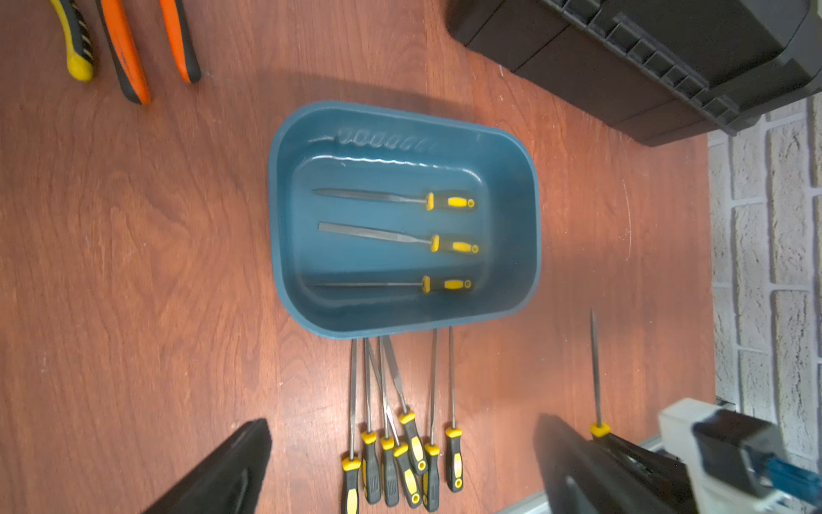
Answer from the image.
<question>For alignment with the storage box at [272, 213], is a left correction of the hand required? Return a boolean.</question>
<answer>true</answer>
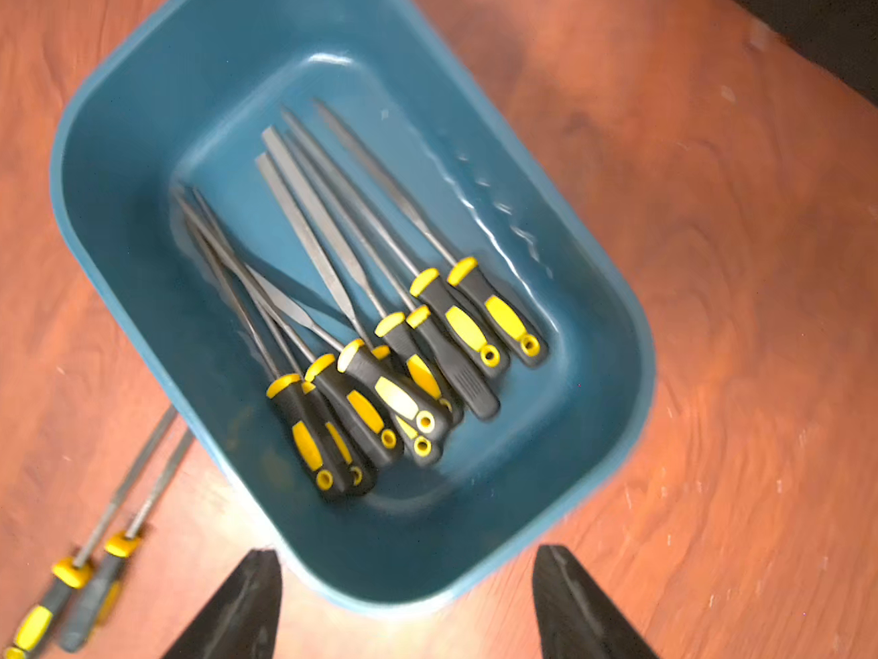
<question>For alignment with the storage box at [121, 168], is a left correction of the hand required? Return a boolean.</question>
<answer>true</answer>
